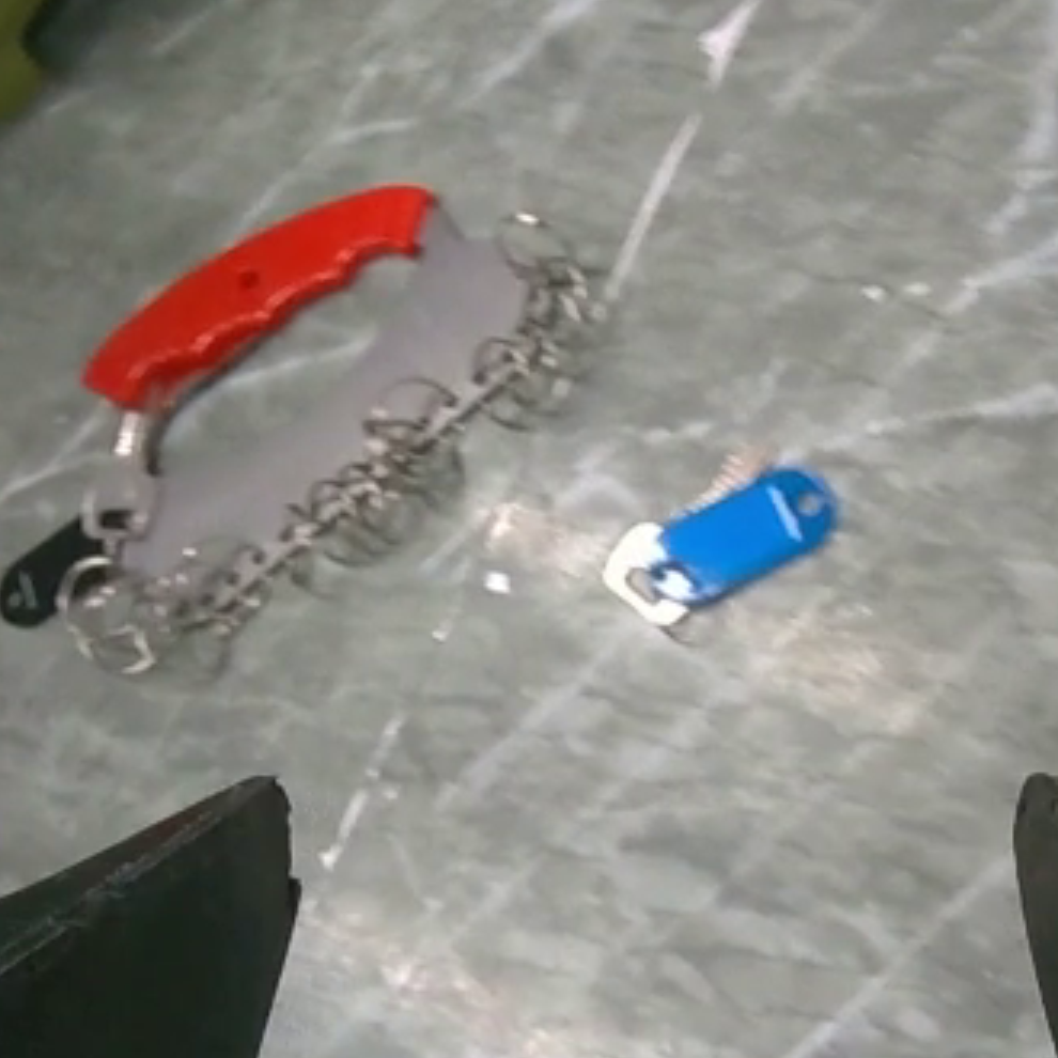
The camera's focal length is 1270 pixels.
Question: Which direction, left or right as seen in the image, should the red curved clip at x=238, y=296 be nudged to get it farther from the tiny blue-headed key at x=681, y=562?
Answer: left

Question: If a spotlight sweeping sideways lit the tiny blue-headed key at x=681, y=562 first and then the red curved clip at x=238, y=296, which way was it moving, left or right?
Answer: left

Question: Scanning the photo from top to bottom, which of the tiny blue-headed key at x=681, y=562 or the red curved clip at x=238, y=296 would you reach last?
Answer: the tiny blue-headed key

